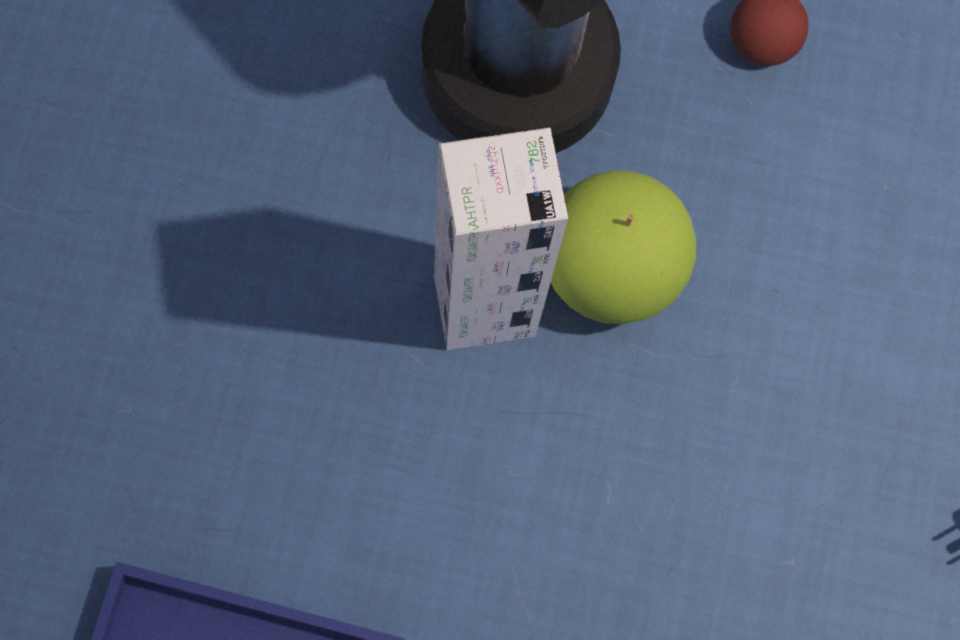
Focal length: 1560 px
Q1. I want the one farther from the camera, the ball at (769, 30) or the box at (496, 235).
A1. the ball

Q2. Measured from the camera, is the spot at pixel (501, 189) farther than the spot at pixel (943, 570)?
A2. no

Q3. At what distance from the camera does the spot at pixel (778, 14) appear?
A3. roughly 78 cm

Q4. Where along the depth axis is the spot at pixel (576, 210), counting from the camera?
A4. roughly 73 cm

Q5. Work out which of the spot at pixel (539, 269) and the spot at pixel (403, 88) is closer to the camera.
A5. the spot at pixel (539, 269)

